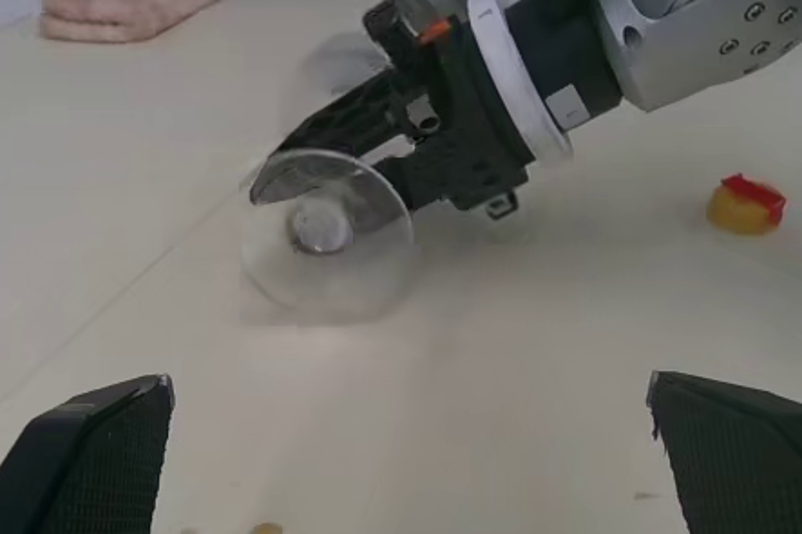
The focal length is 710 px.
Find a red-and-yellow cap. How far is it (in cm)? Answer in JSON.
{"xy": [748, 201], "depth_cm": 30.9}
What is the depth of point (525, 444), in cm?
23.3
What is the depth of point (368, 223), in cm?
28.8
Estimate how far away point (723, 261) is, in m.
0.301
